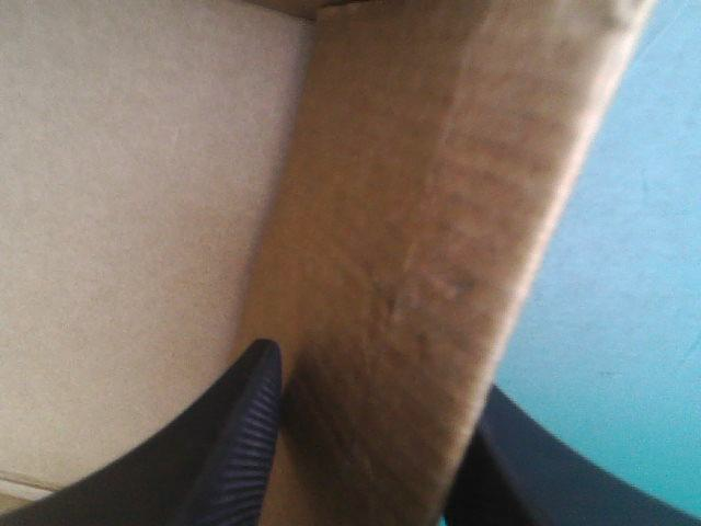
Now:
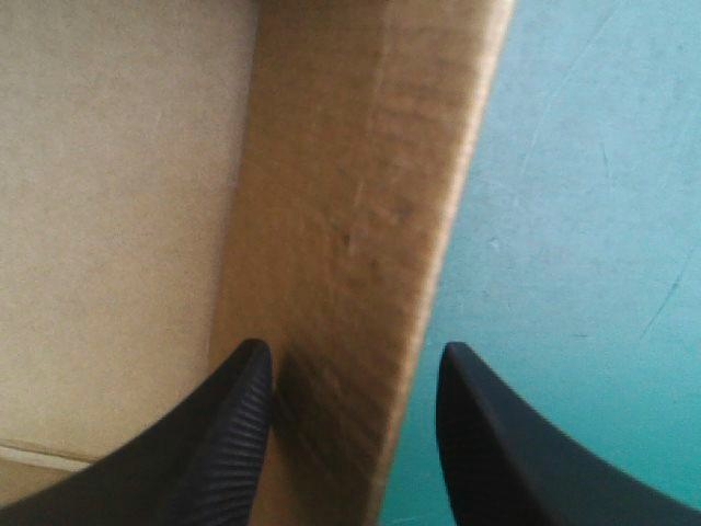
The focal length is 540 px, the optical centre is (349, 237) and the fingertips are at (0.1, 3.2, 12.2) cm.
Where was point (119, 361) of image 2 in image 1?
[120, 394]
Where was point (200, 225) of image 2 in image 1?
[213, 255]
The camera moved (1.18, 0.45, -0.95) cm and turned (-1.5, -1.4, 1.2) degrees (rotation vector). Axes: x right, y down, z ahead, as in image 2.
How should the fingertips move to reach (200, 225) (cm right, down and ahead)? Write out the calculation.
In image 1: (213, 255)
Lens distortion: small
Corrected for the turn = (213, 255) rotated by (1.5, 1.4, -1.2) degrees = (227, 243)
Parallax in x = 227 − 200 = 27 px
Pixels from centre = 227 − 349 = -122 px
Depth = (focal length × move right − pixels from centre × move ahead) / parallax = (540 × 1.18 − (-122) × (-0.95)) / 27 = (637.2 − 115.9) / 27 = 521.3 / 27 = 19.3 cm
Right of the camera = (x − centre x) × depth / focal length = (200 − 349) × 19.3 / 540 = -5.3 cm
Down from the camera = (y − centre y) × depth / focal length = (225 − 237) × 19.3 / 540 = -0.4 cm
Offset = (right, down, depth) − fingertips = (-5.3, -0.4, 19.3) − (0.1, 3.2, 12.2) = (-5.4, -3.6, 7.1) cm
Is that point where the fingertips would close? no
